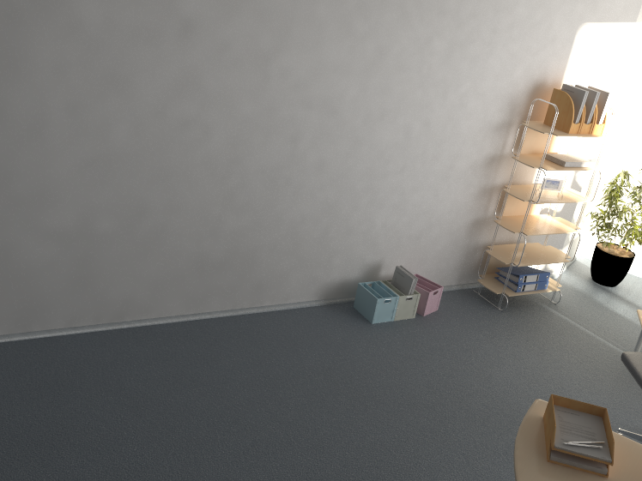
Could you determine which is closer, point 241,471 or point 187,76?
point 241,471

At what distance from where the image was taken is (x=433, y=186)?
5420mm

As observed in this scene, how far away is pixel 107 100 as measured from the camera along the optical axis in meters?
4.02

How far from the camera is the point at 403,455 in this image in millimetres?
3911

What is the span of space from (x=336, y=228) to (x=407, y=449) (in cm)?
170

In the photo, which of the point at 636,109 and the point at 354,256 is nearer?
the point at 354,256

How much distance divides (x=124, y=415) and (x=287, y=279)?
1621 mm

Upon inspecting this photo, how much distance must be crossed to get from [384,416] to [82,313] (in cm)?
186

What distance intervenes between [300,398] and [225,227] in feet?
3.85

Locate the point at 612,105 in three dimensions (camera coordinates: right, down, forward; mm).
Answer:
(2318, -1078, 6087)

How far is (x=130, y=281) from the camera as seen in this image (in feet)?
14.9

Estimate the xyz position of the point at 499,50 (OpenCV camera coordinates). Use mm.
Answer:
(1207, -1290, 5200)

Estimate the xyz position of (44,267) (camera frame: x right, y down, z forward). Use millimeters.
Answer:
(-1537, 153, 4227)

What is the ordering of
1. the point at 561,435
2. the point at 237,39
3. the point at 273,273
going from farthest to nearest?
the point at 273,273
the point at 237,39
the point at 561,435

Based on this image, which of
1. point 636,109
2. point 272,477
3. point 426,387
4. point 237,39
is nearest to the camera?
point 272,477

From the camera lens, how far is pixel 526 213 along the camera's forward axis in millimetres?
5469

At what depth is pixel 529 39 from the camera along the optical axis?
17.4 ft

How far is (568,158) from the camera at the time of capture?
18.4 feet

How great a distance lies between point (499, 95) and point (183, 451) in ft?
10.8

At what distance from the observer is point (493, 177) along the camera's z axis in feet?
18.7

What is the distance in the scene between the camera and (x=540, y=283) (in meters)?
5.85

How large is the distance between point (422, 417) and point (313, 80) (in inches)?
81.8

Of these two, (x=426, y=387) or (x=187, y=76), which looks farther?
(x=426, y=387)
